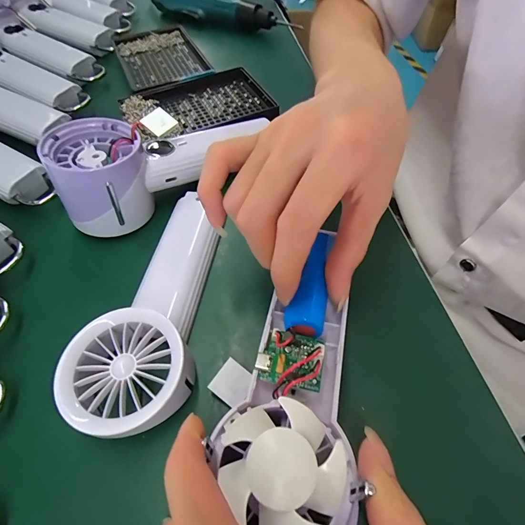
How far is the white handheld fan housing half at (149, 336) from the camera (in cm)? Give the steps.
Edges: (217, 233), (70, 425)
Physical size ≈ 14.9 cm
Size in pixels = √((217 − 70)² + (425 − 233)²) = 242 px
Focal length ≈ 330 px
Depth = focal length × physical size ÷ size in pixels = 330 × 14.9 ÷ 242 = 20.3 cm
